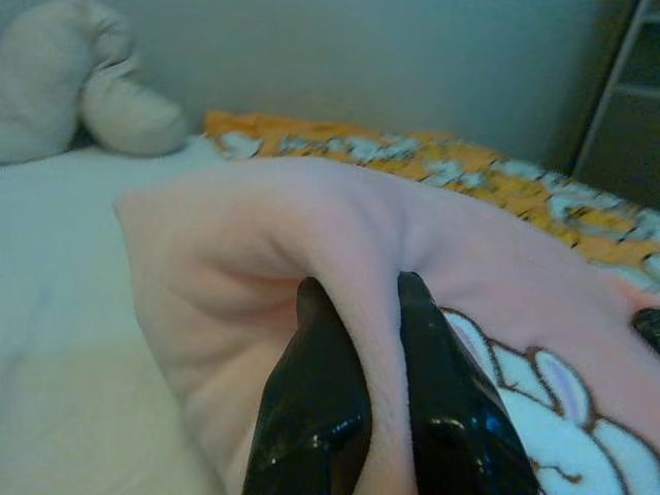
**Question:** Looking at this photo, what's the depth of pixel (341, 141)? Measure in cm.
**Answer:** From the viewpoint of this photo, pixel (341, 141) is 107.7 cm away.

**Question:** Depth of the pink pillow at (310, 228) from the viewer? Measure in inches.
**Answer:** Measured from the camera, the pink pillow at (310, 228) is 3.3 in away.

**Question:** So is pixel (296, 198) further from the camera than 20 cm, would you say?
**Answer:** No

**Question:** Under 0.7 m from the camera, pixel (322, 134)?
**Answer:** No

